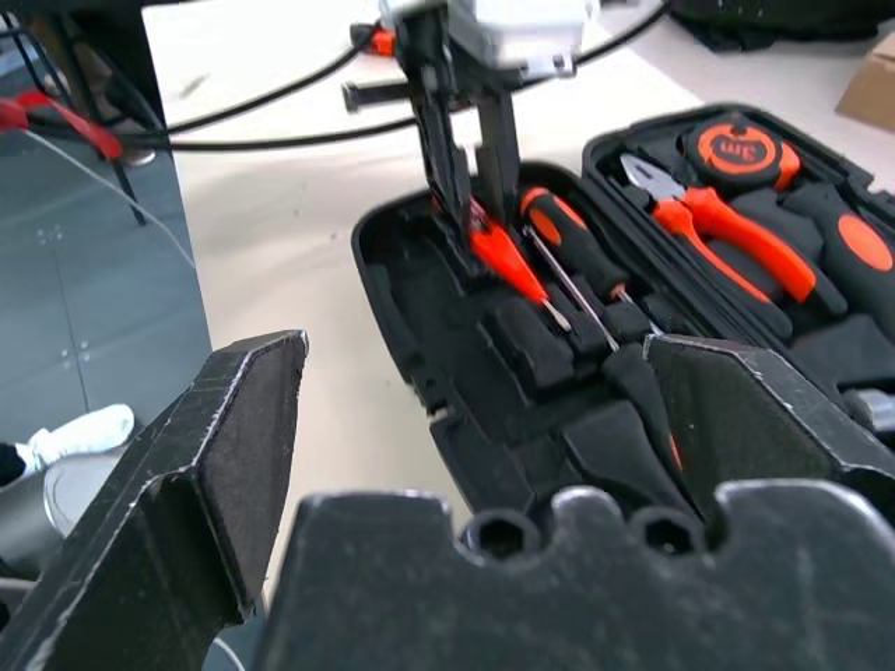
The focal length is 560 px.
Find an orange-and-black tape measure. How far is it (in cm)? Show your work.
Position in the image: (734, 154)
Opposite edges: (694, 130), (785, 187)
Apparent size = √((785 − 694)² + (187 − 130)²) = 107 px
Real size ≈ 6.4 cm
Depth = focal length × real size / apparent size = 560 × 6.4 / 107 = 33.5 cm
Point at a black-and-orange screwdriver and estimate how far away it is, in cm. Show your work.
Position in the image: (554, 220)
Opposite edges: (561, 263), (593, 237)
Apparent size = √((593 − 561)² + (263 − 237)²) = 41 px
Real size ≈ 2.2 cm
Depth = focal length × real size / apparent size = 560 × 2.2 / 41 = 30.0 cm
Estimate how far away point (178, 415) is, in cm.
6.5
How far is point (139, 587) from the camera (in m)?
0.055
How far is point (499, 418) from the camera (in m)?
0.252
